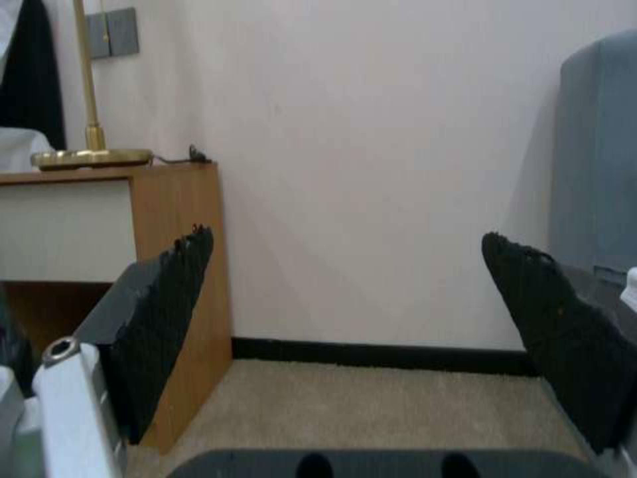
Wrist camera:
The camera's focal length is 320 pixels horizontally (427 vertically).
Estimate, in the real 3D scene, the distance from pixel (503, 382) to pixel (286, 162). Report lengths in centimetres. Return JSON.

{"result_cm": 69.0}

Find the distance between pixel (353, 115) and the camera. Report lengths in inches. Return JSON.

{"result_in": 32.1}

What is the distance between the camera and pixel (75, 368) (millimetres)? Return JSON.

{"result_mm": 64}

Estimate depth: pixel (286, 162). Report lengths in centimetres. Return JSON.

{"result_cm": 86.2}

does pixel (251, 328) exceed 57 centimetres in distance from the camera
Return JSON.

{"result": true}

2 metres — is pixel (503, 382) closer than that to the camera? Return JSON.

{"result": true}

